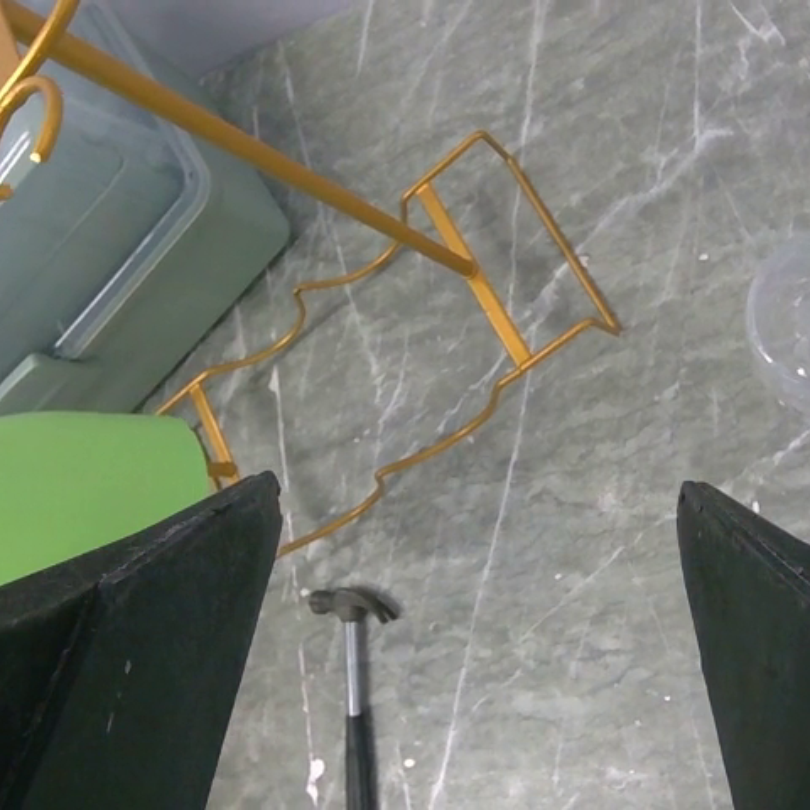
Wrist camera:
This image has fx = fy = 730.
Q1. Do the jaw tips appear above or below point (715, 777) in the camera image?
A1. Above.

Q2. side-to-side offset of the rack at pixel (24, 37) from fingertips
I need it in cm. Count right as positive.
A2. -12.9

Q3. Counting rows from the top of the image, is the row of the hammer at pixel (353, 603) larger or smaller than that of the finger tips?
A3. Larger.

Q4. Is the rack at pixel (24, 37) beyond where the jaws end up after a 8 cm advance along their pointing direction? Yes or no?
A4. Yes.

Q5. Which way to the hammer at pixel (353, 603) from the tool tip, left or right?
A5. left

